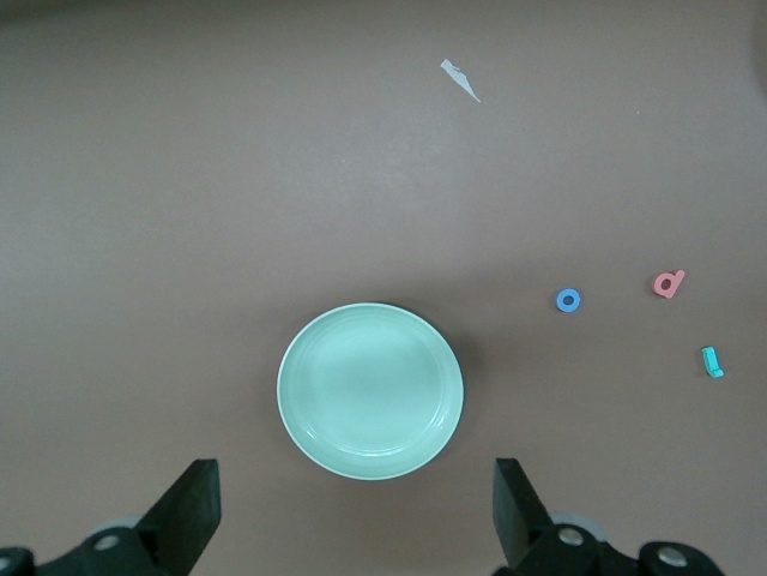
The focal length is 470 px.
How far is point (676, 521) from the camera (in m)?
0.532
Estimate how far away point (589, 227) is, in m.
0.484
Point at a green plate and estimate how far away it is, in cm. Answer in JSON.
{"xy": [372, 384], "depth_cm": 51.2}
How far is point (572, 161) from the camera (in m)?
0.475
